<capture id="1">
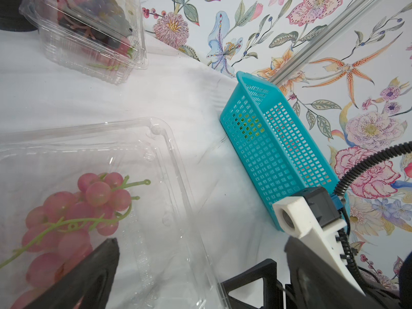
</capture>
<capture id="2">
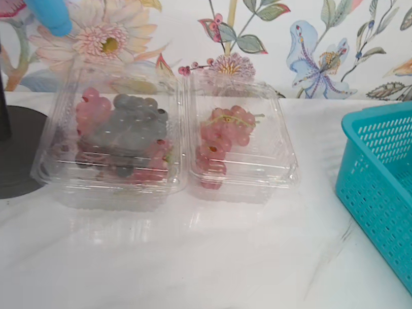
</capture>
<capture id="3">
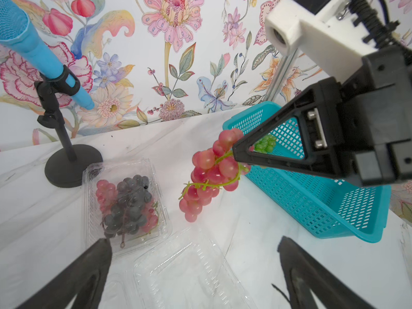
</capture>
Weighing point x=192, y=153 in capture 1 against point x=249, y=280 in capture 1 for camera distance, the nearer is point x=249, y=280 in capture 1.
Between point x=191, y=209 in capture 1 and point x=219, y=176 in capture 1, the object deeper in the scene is point x=219, y=176 in capture 1.
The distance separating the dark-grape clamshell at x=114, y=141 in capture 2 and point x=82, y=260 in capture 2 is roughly 11 cm.
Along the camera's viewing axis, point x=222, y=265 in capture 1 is 24 cm out.
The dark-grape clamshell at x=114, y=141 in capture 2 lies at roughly 34 cm from the camera.
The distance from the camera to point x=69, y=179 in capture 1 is 17 cm.
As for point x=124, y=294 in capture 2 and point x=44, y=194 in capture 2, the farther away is point x=44, y=194 in capture 2.
